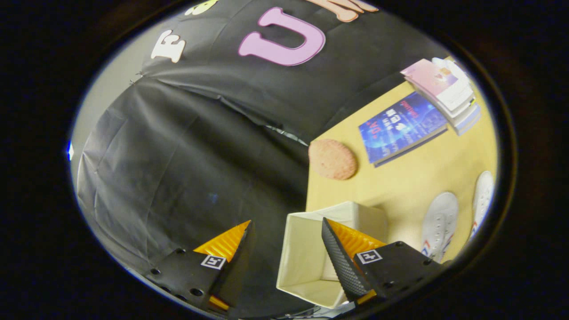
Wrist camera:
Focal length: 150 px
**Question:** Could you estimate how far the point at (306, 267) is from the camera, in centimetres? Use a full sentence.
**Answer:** The depth of the point at (306, 267) is 29.7 centimetres.

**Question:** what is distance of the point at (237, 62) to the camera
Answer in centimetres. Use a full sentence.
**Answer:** Along the camera's viewing axis, the point at (237, 62) is 46.6 centimetres out.

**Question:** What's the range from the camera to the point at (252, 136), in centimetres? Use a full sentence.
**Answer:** The camera sees the point at (252, 136) at a depth of 69.1 centimetres.

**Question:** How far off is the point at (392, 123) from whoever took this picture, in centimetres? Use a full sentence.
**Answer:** Along the camera's viewing axis, the point at (392, 123) is 31.7 centimetres out.

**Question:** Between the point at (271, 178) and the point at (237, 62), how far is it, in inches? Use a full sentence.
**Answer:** Going straight from the point at (237, 62) to the point at (271, 178) covers 25.4 inches.

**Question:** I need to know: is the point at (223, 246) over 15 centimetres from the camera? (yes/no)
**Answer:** no

